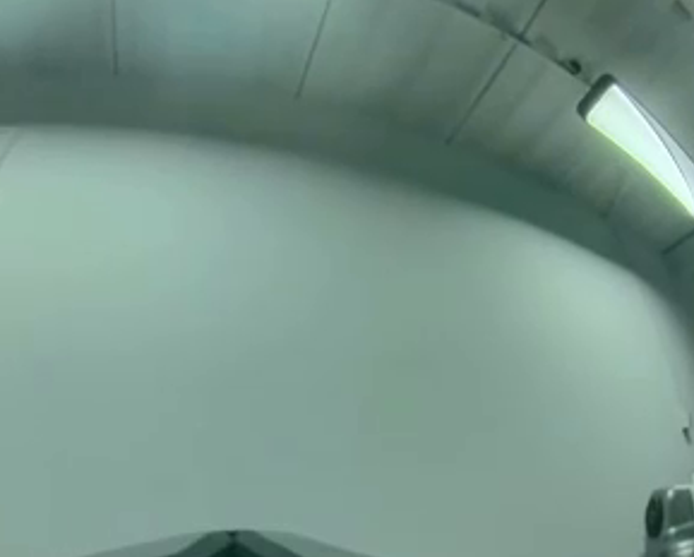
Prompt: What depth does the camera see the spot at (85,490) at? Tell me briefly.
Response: That's 43.2 cm.

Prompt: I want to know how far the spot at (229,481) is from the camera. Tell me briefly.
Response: The depth is 56.5 cm.

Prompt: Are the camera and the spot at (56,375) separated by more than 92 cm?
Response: no

